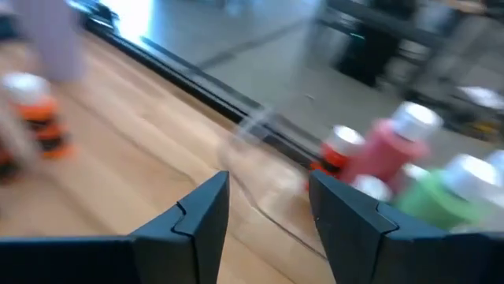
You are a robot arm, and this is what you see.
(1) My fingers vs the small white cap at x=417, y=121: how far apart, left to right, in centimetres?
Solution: Roughly 13.2 cm to the right.
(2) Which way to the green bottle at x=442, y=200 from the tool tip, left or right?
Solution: Right.
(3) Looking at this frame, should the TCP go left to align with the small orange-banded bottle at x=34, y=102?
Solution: Yes.
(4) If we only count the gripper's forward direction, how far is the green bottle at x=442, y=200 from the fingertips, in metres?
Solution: Close to 0.071 m.
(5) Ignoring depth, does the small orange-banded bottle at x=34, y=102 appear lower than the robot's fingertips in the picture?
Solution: No.
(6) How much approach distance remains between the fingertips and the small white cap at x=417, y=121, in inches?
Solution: 4.5 in ahead.
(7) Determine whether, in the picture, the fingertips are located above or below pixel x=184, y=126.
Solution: In the picture, the fingertips are below pixel x=184, y=126.
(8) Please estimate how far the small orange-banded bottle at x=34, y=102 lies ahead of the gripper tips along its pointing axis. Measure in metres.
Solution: Close to 0.154 m.
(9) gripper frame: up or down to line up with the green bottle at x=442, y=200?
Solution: It's down.
